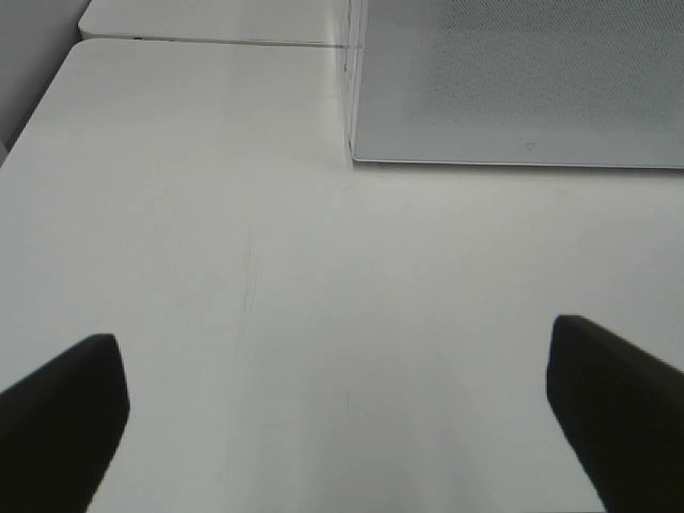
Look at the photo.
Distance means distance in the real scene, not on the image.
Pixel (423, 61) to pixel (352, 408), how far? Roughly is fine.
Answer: Pixel (423, 61) and pixel (352, 408) sit about 28 cm from each other.
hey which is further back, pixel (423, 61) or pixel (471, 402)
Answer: Comparing how far pixel (423, 61) and pixel (471, 402) are from the camera, the farther is pixel (423, 61).
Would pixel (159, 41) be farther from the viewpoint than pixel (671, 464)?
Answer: yep
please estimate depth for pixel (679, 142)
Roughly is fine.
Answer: The distance from the camera to pixel (679, 142) comes out to 51 cm.
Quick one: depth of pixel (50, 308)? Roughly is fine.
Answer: From where the picture was taken, pixel (50, 308) is about 41 cm away.
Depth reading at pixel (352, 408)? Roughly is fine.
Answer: The z-distance from the camera to pixel (352, 408) is 37 cm.
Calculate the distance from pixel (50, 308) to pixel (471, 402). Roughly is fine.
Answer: Going straight from pixel (50, 308) to pixel (471, 402) covers 32 cm.
